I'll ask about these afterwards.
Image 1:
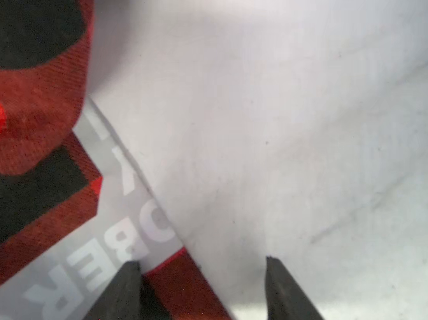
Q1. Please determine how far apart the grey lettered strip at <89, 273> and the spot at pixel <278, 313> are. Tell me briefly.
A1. Around 2.6 inches.

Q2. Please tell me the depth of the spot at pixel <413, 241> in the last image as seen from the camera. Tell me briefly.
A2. 4.4 inches.

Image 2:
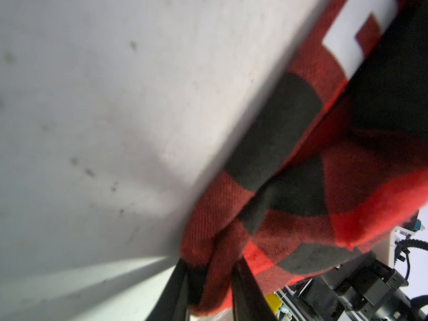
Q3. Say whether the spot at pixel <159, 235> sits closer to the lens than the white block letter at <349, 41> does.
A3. No.

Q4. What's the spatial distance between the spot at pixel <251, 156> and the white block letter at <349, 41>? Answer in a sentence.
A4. It's about 1.7 inches.

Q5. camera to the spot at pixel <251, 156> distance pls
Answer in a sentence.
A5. I'd say 2.7 inches.

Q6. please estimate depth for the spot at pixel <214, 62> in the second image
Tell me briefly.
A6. Depth: 1.7 inches.

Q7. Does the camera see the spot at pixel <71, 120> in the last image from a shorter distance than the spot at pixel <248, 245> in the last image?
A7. Yes.

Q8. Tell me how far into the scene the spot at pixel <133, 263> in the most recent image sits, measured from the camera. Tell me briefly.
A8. 2.8 inches or so.

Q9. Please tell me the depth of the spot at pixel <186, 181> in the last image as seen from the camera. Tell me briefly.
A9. 2.5 inches, roughly.

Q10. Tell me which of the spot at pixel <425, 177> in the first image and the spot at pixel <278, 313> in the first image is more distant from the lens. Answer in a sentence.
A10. I'd go with the spot at pixel <425, 177> in the first image.

